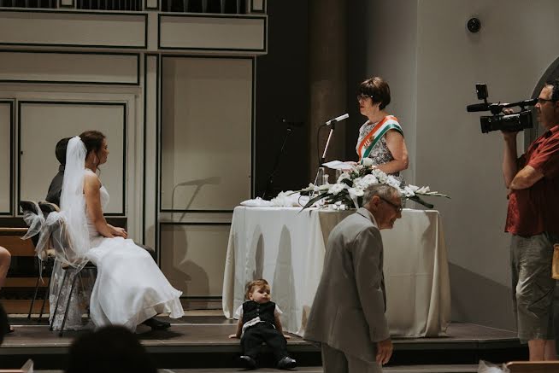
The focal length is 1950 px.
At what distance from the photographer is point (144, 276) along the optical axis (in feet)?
41.6

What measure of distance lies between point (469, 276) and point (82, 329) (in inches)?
140

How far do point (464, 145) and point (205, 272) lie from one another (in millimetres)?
3065

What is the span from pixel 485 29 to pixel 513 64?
0.35 meters

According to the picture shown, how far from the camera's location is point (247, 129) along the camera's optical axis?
1756cm

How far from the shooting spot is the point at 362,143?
13686 millimetres

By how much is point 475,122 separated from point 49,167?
394 cm

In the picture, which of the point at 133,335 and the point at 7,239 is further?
the point at 7,239

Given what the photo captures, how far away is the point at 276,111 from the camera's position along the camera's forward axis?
805 inches

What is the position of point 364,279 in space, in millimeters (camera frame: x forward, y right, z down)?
(8598, 375, 411)

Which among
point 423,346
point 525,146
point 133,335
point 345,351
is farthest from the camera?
point 525,146

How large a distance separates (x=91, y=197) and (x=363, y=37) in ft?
19.4

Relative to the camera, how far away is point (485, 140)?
50.4ft

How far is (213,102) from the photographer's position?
57.3 feet

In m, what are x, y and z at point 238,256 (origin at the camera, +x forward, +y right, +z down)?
(14.74, -0.31, 0.53)

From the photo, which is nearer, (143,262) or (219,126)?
(143,262)

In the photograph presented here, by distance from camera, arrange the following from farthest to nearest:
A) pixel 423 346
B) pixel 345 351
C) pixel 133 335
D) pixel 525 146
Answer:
1. pixel 525 146
2. pixel 423 346
3. pixel 345 351
4. pixel 133 335

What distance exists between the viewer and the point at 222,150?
57.5ft

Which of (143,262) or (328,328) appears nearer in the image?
(328,328)

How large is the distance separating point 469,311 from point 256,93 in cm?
565

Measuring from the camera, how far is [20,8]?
16.7 meters

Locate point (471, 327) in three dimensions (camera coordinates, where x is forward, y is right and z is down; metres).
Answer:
(14.73, 1.45, 1.07)

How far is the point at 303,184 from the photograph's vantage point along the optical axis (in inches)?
803
